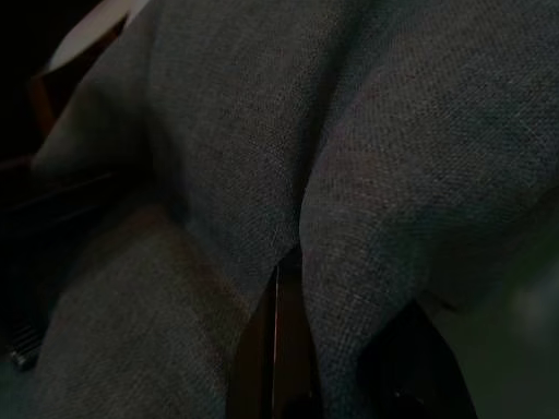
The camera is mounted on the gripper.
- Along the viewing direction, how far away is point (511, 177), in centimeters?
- about 7.1 cm
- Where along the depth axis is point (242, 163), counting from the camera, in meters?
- about 0.106 m
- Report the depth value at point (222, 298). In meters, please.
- about 0.109 m
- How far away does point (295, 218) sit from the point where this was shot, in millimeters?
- about 97 mm
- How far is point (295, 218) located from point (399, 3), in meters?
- about 0.052 m
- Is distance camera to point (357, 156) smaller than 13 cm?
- yes
